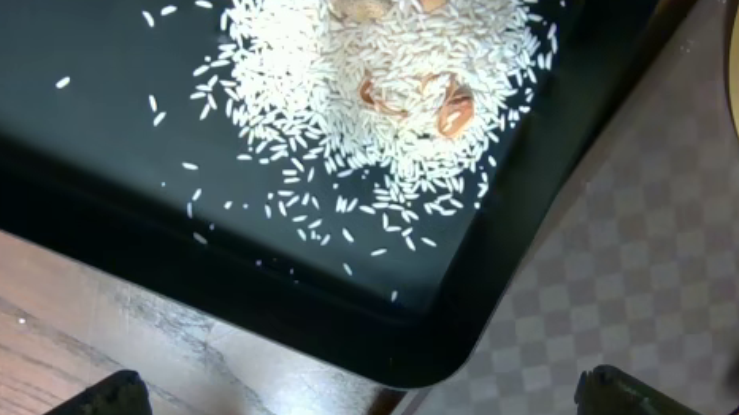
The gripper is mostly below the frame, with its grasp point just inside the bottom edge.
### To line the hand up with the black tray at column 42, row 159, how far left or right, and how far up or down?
Go 12.9cm left and 0.1cm up.

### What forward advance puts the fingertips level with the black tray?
About 12.6cm, forward only.

